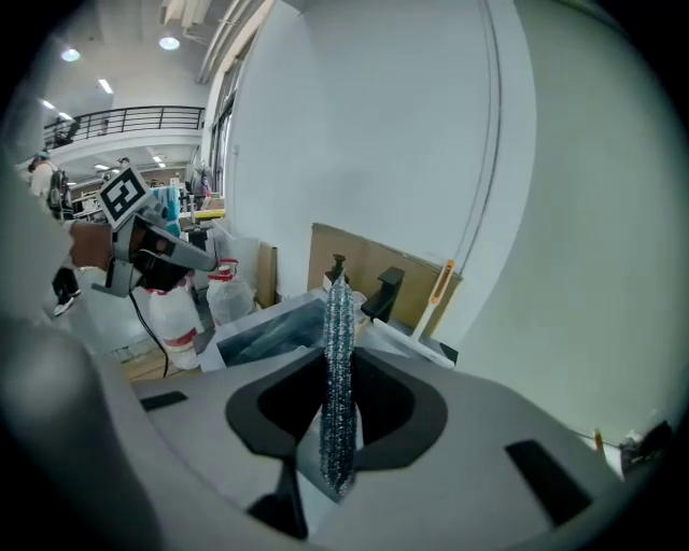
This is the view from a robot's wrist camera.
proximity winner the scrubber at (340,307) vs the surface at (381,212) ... scrubber at (340,307)
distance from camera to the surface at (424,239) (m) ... 0.447
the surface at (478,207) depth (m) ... 0.332
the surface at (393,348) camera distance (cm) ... 39.8
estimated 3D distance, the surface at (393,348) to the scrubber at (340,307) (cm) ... 37.0
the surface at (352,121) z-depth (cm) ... 48.9
